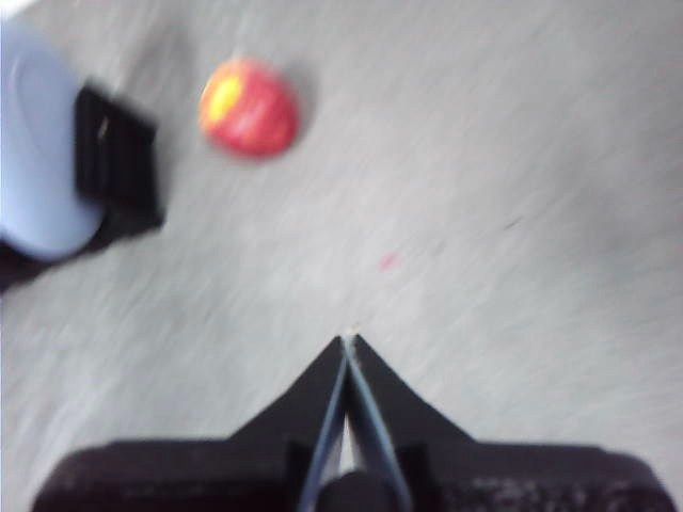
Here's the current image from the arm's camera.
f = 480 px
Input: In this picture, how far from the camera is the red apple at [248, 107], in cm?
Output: Somewhere near 35.8 cm.
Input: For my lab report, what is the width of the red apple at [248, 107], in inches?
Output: It's about 3.1 in across.
